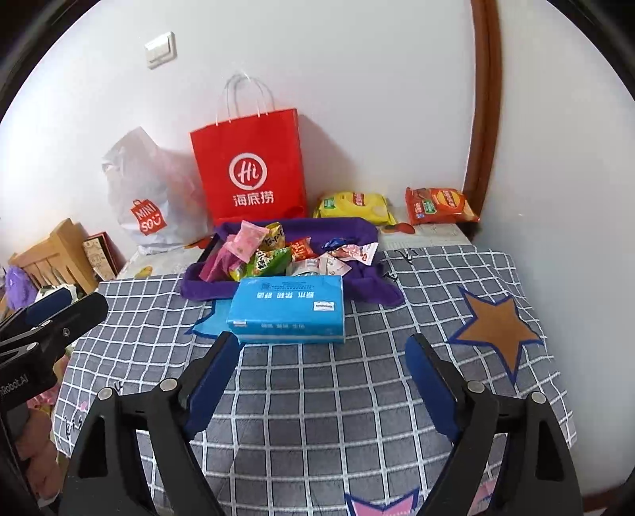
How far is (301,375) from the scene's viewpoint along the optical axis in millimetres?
297

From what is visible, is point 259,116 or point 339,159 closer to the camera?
point 259,116

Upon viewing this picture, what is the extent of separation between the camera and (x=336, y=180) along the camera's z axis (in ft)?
1.99

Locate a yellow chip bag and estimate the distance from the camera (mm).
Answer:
(353,206), 556 mm

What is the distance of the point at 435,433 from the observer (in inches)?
8.44

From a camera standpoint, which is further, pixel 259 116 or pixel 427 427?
pixel 259 116

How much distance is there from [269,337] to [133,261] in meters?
0.50

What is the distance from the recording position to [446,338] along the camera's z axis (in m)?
0.32

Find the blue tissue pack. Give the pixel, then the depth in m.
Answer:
(288,310), 0.309 m

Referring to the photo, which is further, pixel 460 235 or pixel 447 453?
pixel 460 235

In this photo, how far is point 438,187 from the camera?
615 mm

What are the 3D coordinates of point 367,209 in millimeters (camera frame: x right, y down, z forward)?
(106, -143, 555)

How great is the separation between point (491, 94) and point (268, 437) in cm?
80.4

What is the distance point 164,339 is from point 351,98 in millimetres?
625

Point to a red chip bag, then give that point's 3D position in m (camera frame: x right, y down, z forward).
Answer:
(439, 205), at (0.297, -0.167, 0.560)

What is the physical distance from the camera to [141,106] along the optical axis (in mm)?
400

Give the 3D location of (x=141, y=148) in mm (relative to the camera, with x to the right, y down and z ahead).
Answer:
(-389, -262, 369)

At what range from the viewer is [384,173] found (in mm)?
594

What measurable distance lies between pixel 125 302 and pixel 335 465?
503 mm

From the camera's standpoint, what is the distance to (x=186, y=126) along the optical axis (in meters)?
0.47
